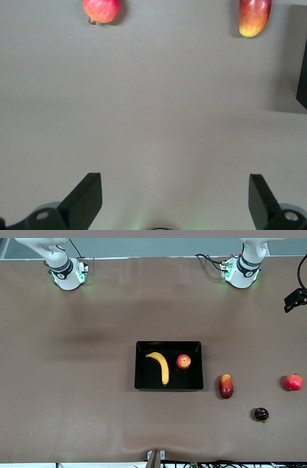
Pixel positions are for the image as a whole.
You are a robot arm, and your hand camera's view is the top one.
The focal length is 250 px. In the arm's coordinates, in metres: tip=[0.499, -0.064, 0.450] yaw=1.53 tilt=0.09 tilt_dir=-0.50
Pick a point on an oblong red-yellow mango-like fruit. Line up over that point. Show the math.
Oblong red-yellow mango-like fruit: at (256, 7)
Spot straight below the gripper: (194, 85)
Offset right in the picture ≈ 0.132 m
Offset up in the picture ≈ 0.173 m
Picture right, in the arm's axes = (cos(yaw), sin(yaw)) = (cos(1.53), sin(1.53)) = (0.041, 0.999)
Picture up, in the arm's axes = (-sin(yaw), cos(yaw)) = (-0.999, 0.041)
Move = offset right × picture right + offset up × picture up = 0.132 × (0.041, 0.999) + 0.173 × (-0.999, 0.041) = (-0.167, 0.139) m
Target = tip + move = (0.499, -0.064) + (-0.167, 0.139) = (0.332, 0.075) m
Length of the move = √((-0.167)² + 0.139²) = 0.217 m
Already lined up (within 0.02 m)? 0.217 ≥ 0.02, so no
